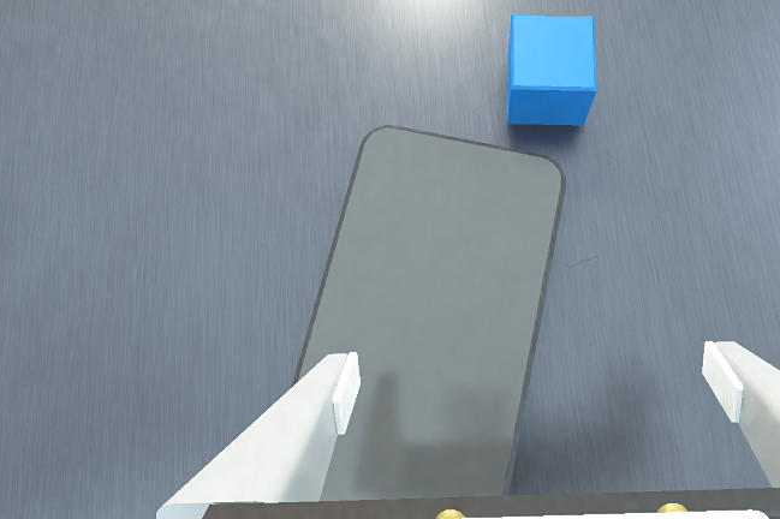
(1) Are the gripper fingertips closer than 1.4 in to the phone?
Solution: No.
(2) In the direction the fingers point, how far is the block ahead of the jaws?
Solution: 2.8 in.
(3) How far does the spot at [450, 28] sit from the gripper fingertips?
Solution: 5.5 in.
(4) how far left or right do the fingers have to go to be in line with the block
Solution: Right by 0.4 in.
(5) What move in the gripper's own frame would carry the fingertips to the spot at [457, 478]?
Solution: Left by 0.8 in; down by 1.9 in; forward by 0.6 in.
